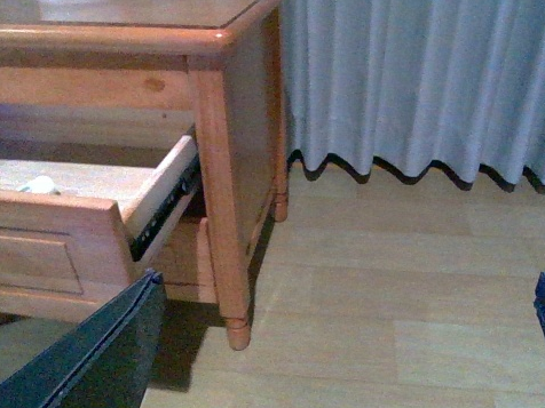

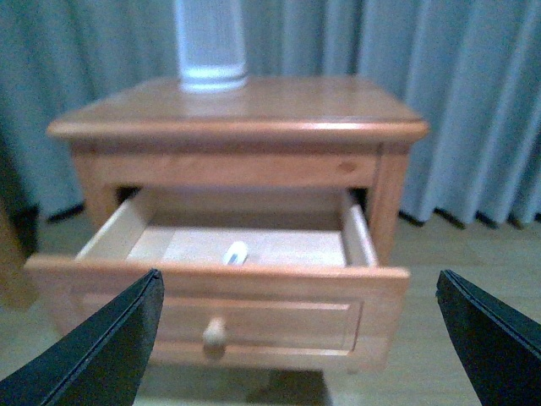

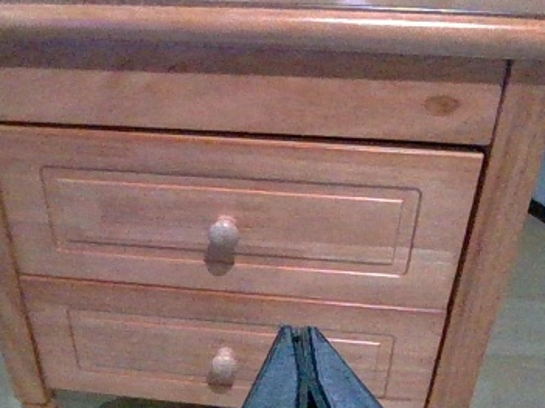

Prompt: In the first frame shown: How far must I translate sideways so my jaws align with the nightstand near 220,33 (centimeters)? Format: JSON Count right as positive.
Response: {"right_cm": -9.5}

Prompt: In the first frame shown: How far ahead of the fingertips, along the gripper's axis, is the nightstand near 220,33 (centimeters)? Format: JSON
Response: {"value_cm": 37.2}

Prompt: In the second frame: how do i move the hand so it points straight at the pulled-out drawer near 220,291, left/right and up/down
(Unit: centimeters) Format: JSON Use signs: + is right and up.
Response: {"right_cm": -5.6, "up_cm": -15.5}

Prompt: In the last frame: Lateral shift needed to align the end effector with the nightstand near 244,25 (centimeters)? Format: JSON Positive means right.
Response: {"right_cm": -0.9}

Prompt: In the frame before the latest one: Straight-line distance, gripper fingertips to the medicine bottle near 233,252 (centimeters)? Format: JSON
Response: {"value_cm": 38.9}

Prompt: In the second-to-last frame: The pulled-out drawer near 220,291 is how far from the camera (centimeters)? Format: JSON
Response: {"value_cm": 31.4}

